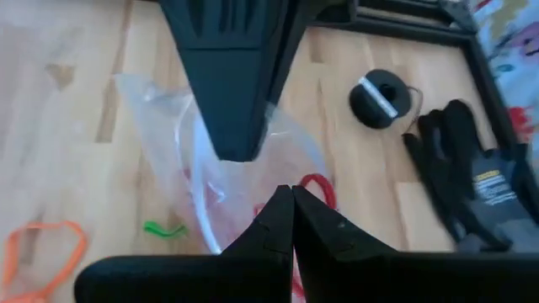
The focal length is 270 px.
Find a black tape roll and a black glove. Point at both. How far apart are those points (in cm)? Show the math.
Black tape roll: pixel (386, 81), depth ≈ 33.5 cm
Black glove: pixel (477, 180), depth ≈ 33.2 cm
Gap in the image plane ≈ 16.7 cm
Depth gap = 33.5 - 33.2 = 0.3 cm
Straight-line distance = sqrt(gap in the image plane^2 + depth gap^2) = sqrt(16.7^2 + 0.3^2) = 16.7 cm
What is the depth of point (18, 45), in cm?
27.7
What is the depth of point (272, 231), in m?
0.068
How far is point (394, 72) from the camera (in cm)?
39.3
